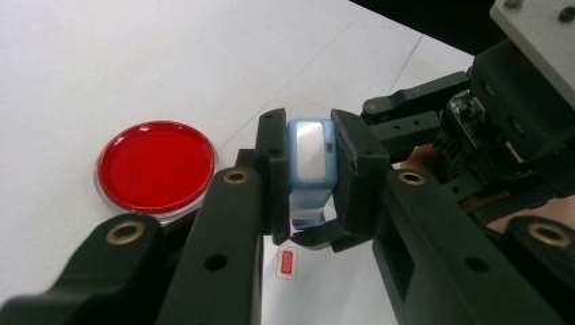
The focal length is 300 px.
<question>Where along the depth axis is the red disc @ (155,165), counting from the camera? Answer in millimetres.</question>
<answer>I'd estimate 201 millimetres.</answer>
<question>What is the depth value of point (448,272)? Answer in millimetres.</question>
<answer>About 50 millimetres.</answer>
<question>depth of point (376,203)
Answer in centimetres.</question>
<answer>Close to 8.8 centimetres.</answer>
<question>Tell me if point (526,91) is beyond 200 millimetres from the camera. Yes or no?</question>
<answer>no</answer>
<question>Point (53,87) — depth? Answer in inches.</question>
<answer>The camera is 9.4 inches from point (53,87).</answer>
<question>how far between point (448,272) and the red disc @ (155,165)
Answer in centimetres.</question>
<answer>It's about 19.3 centimetres.</answer>
